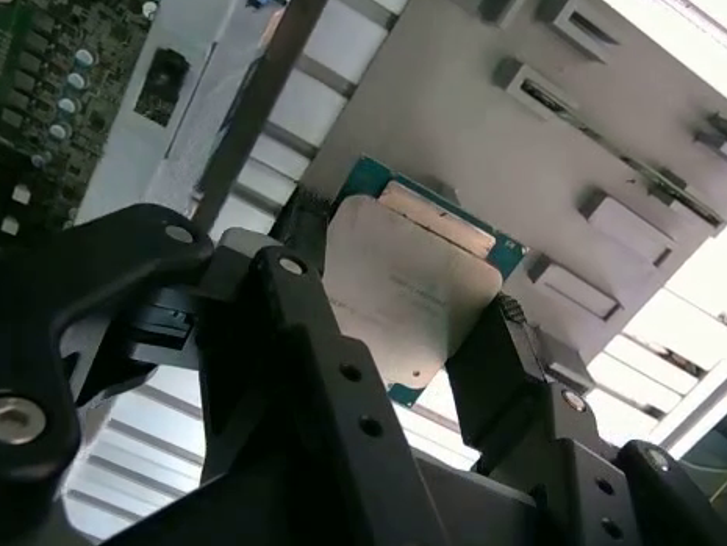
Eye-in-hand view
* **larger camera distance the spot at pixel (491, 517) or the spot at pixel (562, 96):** The spot at pixel (562, 96).
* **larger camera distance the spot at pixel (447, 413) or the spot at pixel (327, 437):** The spot at pixel (447, 413).
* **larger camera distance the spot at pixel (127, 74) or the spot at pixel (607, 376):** The spot at pixel (607, 376).
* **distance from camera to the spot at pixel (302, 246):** 5.2 in.
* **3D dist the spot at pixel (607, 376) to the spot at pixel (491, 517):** 14.1 in.
